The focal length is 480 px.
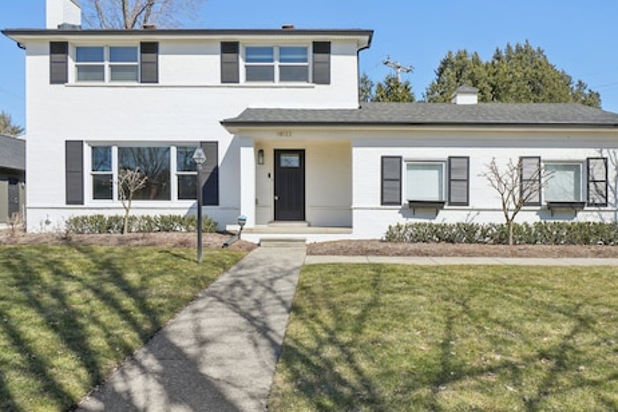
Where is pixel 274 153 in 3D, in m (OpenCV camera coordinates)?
(-1.06, -1.66, 15.05)

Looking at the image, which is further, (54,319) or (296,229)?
(296,229)

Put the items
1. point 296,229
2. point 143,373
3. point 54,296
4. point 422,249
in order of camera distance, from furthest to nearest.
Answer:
point 296,229 → point 422,249 → point 54,296 → point 143,373

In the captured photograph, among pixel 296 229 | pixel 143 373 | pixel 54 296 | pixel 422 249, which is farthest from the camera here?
pixel 296 229

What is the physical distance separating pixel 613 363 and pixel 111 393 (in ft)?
13.9

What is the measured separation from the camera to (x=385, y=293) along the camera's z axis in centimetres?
667

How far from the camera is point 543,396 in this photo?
351cm

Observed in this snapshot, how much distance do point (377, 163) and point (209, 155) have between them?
516cm

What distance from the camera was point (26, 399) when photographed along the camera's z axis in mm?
3422

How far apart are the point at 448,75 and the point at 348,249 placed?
25416mm

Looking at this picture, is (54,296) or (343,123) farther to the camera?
(343,123)

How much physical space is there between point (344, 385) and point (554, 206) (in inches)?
448

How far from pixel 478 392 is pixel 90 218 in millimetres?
13405

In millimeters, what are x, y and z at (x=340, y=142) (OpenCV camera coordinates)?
(966, -1933, 14506)

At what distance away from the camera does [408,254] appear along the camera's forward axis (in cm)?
1087

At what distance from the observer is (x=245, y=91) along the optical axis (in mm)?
14942

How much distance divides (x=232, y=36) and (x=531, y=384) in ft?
44.1

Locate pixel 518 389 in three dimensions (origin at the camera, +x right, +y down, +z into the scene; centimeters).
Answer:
(162, 142, 363)

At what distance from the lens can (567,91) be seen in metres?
35.4

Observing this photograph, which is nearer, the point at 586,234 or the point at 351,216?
the point at 586,234

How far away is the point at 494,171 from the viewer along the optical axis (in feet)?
41.3

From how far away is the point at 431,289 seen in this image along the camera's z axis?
6933 millimetres

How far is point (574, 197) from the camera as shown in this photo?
13.2 metres
